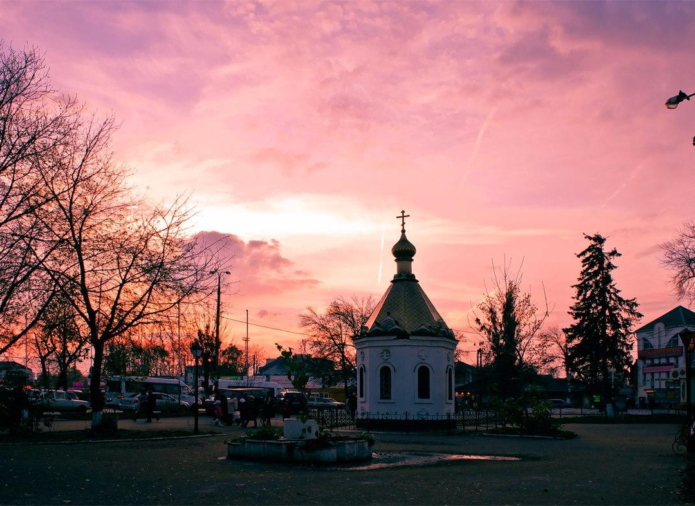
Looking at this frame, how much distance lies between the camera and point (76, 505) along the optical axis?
34.5ft

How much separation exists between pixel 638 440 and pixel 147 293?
19.1 m

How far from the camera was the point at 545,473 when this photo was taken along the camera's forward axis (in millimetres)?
15047

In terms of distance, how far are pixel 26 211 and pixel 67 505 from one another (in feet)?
38.6

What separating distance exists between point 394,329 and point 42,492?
81.8ft

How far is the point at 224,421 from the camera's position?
34.2 m

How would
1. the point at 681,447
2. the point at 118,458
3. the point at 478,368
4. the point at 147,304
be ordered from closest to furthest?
the point at 118,458
the point at 681,447
the point at 147,304
the point at 478,368

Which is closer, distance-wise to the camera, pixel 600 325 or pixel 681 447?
pixel 681 447

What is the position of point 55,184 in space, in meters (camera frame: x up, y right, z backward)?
(2.29, -9.77, -23.17)

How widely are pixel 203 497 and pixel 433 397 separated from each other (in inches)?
976

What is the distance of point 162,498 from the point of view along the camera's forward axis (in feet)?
37.4

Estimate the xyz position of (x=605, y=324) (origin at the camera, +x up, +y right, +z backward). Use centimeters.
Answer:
(-565, 2036, -5456)

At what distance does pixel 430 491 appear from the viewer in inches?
480

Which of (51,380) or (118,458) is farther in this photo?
(51,380)

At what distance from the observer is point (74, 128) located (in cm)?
2147

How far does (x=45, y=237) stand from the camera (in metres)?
22.3

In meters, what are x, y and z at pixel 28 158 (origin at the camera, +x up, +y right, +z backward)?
(2.83, -9.51, -20.64)

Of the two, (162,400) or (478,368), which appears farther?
(478,368)

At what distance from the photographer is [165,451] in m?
19.7

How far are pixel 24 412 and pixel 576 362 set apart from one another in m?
43.6

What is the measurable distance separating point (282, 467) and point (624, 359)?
4514cm

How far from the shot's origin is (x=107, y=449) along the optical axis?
20078 millimetres

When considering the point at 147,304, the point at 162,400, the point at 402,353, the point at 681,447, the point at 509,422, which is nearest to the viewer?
the point at 681,447
